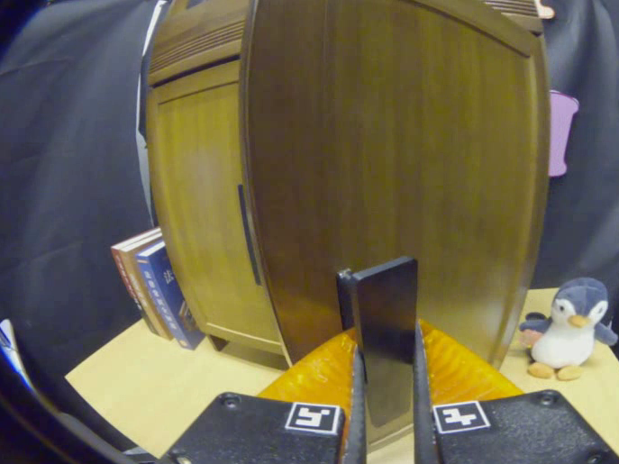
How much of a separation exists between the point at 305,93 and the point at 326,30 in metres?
0.038

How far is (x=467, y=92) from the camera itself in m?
0.144

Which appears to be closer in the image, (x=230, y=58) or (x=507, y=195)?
(x=507, y=195)

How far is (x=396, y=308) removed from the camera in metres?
0.117

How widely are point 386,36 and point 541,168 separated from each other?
221mm

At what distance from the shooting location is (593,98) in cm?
45.8

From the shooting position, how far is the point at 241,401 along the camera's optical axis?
75mm

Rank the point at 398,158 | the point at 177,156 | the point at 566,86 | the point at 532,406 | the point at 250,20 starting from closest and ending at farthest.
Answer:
the point at 532,406 → the point at 250,20 → the point at 398,158 → the point at 177,156 → the point at 566,86

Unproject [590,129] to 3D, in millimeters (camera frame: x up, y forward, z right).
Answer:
(360, 503, 835)

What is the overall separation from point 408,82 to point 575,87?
0.911 meters

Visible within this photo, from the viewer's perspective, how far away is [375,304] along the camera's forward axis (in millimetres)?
112

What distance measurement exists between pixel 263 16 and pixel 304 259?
0.123 m

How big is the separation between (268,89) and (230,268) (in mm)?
373

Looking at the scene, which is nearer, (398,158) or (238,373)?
(398,158)

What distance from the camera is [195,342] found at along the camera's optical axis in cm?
62.1

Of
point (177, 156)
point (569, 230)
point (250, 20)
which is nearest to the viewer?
point (250, 20)

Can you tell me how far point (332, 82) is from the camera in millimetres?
112

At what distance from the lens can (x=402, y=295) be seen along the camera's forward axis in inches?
4.62

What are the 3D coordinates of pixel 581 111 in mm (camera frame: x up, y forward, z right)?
(423, 498, 798)

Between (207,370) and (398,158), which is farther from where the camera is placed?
(207,370)

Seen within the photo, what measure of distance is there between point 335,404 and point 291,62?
5.71 inches

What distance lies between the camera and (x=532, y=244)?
0.245m

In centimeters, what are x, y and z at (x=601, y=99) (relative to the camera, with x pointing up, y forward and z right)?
(47.8, 44.2, 87.4)
